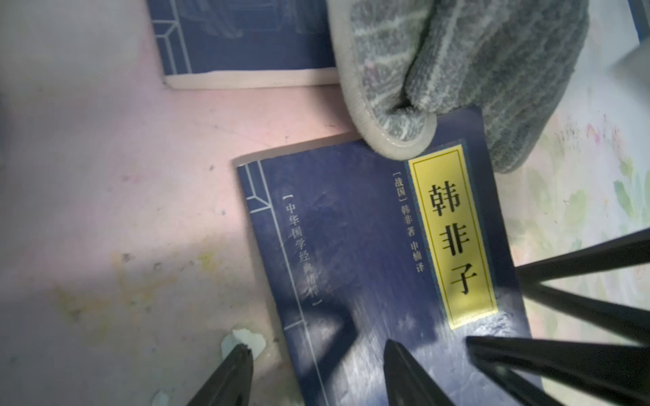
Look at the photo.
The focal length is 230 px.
For the fingers to point straight at the grey striped cloth located at <457, 70>, how much horizontal and vertical travel is needed (millimetres)? A rough figure will do. Leave out the unit. Positive means right and up.
+59, +96
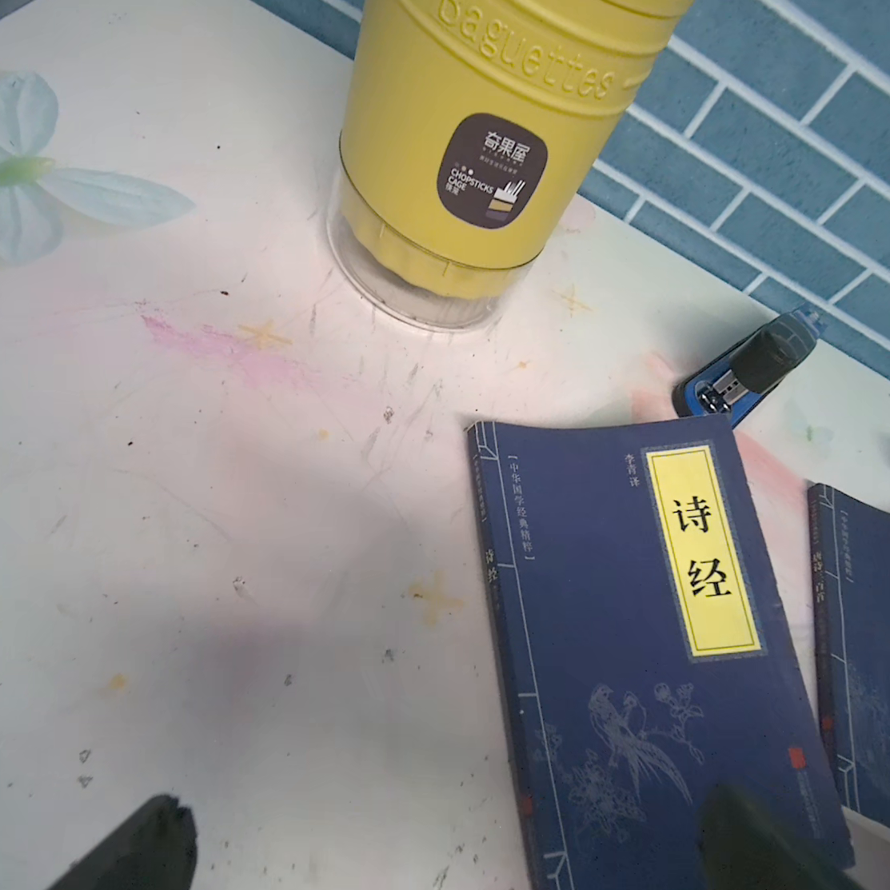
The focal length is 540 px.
For the fingers to point straight at the yellow pen cup, how much horizontal and vertical travel is needed (millimetres)? A rough figure will do. Leave out the unit. Use signs: + is right and up.
+14, +110
